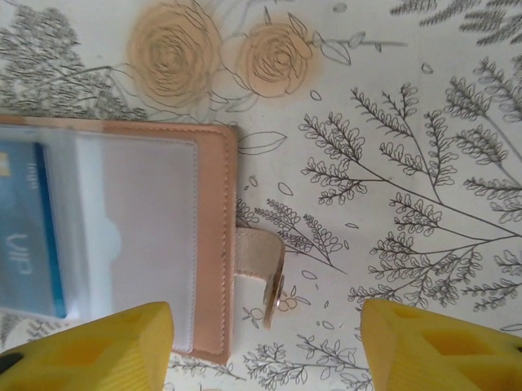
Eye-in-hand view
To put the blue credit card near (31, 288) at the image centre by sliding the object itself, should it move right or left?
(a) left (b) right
(b)
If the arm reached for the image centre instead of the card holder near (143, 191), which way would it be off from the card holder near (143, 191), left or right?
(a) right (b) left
(a)
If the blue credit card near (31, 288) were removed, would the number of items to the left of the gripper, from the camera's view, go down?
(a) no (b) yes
(b)
